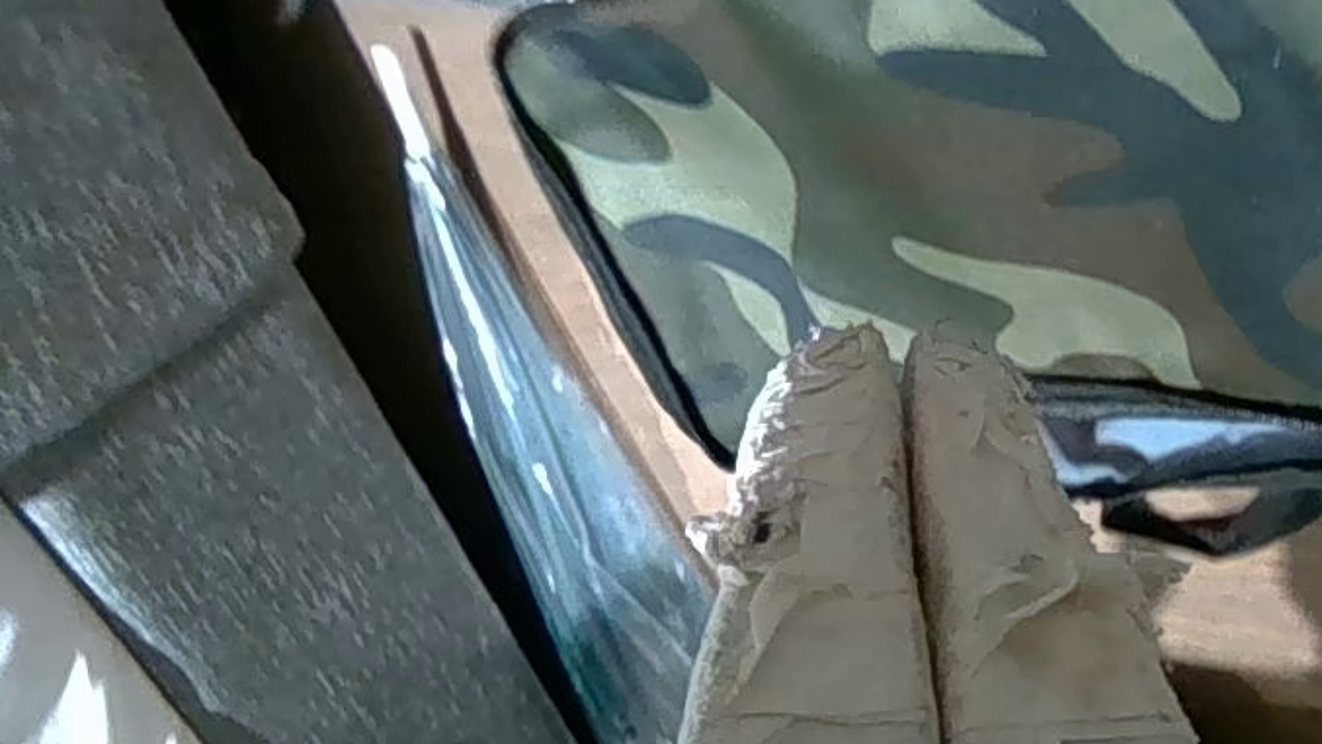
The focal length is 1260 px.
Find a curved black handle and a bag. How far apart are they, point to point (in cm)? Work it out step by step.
Curved black handle: pixel (1219, 536), depth ≈ 62.3 cm
Bag: pixel (1166, 81), depth ≈ 31.6 cm
Difference across the image ≈ 17.9 cm
Depth difference = 62.3 - 31.6 = 30.7 cm
Total distance = √(difference across the image² + depth difference²) = √(17.9² + 30.7²) = 35.5 cm
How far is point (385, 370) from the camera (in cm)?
87.4
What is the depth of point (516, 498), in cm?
88.3
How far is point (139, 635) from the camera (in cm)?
72.1
